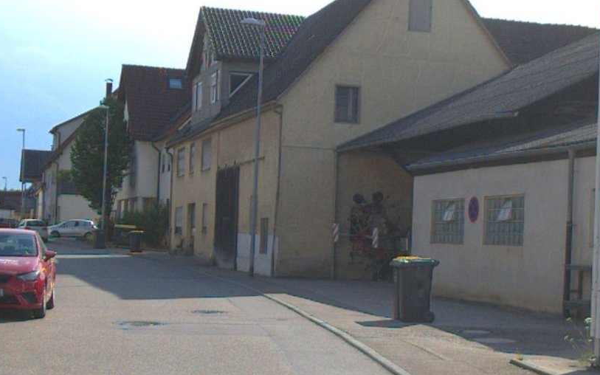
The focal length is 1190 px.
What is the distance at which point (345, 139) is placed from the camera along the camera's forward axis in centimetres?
4096

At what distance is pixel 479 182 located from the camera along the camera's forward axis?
27193 mm

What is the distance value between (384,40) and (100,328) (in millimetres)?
25039

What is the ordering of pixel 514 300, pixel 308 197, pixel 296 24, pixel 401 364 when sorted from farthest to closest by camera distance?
pixel 296 24
pixel 308 197
pixel 514 300
pixel 401 364

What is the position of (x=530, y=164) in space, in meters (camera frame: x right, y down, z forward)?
(4.77, -0.45, 24.82)

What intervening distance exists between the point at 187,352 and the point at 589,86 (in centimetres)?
2066

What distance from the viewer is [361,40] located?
135 ft

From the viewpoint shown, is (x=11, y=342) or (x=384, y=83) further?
(x=384, y=83)

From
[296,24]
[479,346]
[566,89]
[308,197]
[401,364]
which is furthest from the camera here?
[296,24]

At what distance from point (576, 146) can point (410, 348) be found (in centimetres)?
857

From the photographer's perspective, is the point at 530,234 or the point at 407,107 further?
the point at 407,107

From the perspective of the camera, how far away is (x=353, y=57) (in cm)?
4120

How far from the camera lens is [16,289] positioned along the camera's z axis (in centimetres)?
1933

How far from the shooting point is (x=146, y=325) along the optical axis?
64.1ft

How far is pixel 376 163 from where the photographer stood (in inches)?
1625

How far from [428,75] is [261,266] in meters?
8.68

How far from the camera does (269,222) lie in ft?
137

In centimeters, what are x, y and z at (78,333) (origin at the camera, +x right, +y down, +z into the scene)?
(-328, 206, 1753)

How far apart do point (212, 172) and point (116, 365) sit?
37.7 meters

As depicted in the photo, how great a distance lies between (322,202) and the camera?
40.7 meters

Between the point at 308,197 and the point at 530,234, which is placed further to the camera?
the point at 308,197

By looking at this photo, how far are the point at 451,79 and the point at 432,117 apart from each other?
21.9 feet

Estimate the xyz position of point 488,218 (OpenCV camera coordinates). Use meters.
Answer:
(4.24, 0.68, 26.88)
